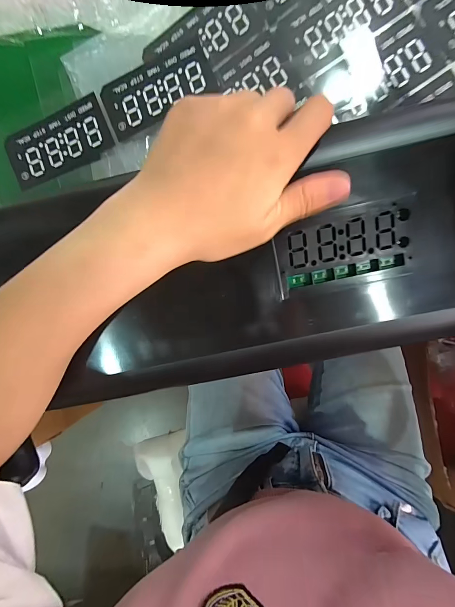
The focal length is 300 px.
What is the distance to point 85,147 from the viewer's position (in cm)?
25.4

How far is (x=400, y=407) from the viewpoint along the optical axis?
17.62 inches

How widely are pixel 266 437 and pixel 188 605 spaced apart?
0.900 ft

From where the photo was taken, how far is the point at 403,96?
9.07 inches

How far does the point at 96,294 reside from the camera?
163 millimetres

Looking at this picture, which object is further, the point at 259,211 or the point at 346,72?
the point at 346,72

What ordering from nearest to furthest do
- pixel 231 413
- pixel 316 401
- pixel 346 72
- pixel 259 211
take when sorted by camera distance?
pixel 259 211, pixel 346 72, pixel 231 413, pixel 316 401

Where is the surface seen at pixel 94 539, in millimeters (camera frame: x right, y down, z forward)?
(-442, 785, 994)

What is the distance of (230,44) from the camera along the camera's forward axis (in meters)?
0.236

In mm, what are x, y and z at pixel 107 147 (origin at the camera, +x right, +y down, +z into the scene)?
(-101, -132, 252)

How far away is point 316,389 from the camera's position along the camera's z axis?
50.9cm

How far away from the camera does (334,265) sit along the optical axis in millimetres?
202

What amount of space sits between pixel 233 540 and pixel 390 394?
334mm

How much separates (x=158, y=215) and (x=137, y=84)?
0.545ft

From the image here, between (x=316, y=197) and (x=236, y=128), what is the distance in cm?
6.0

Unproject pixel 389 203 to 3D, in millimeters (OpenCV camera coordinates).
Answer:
(105, -65, 194)

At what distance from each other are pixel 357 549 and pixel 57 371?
262mm

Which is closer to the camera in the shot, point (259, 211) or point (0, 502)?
point (259, 211)

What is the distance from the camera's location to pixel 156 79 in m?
0.243

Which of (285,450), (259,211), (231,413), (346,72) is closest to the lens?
(259,211)

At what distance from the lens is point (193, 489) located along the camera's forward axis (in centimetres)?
42.9

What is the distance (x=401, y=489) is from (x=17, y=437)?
0.448 metres

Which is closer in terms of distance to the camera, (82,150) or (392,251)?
(392,251)
